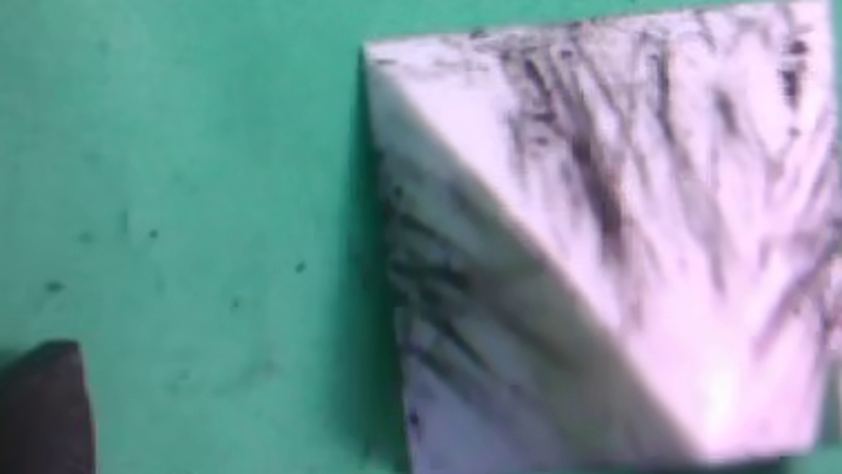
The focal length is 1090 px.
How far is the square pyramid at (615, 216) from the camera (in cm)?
14.6
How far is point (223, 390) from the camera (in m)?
0.155
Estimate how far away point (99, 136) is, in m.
0.150
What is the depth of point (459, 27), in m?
0.150
